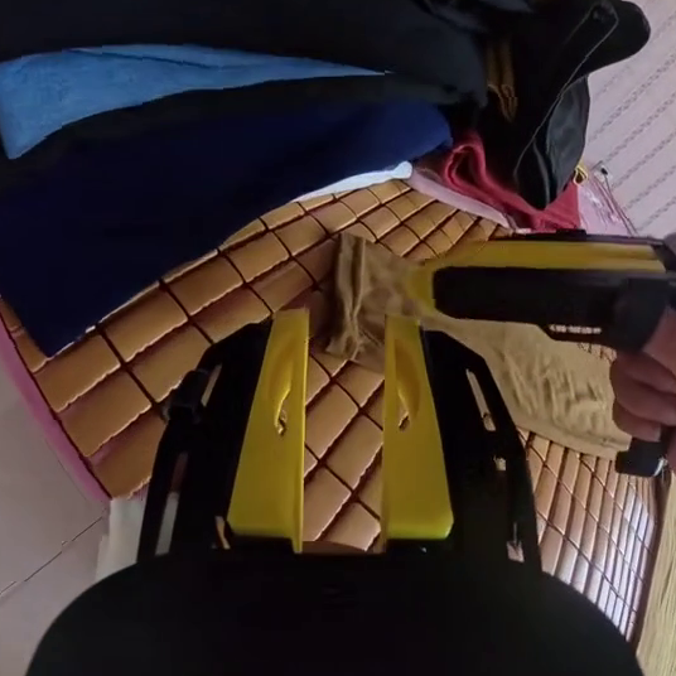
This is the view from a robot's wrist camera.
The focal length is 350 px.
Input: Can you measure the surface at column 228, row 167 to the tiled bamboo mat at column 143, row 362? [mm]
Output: 107
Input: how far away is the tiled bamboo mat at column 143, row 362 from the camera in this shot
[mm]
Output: 162
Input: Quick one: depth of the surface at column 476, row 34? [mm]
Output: 167
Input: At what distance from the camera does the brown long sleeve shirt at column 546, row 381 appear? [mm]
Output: 304
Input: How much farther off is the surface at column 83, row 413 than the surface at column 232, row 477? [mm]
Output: 70
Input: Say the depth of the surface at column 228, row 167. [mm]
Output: 161
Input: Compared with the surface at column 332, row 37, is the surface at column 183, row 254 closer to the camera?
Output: no
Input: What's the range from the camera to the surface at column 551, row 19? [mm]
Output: 137
